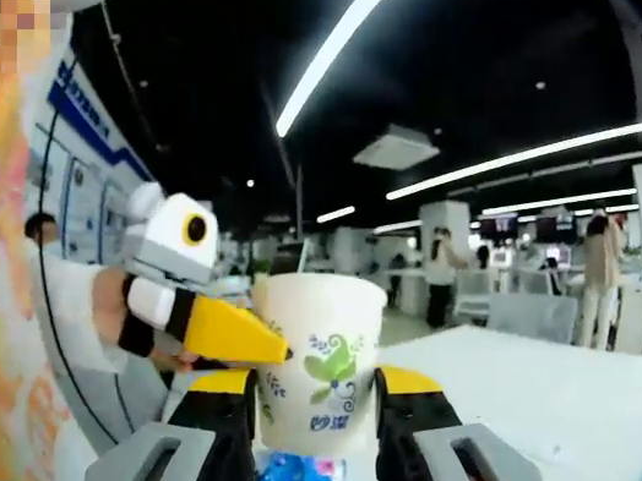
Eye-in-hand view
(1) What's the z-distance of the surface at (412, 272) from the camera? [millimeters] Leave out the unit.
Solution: 4245
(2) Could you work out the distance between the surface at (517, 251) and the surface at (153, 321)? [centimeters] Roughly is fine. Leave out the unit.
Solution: 383
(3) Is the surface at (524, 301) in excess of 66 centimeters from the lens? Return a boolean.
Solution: true
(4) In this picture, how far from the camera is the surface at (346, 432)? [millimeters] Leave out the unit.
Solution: 93
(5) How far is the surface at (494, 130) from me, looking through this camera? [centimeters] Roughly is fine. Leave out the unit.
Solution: 277
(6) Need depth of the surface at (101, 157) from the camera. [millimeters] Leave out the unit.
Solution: 2059
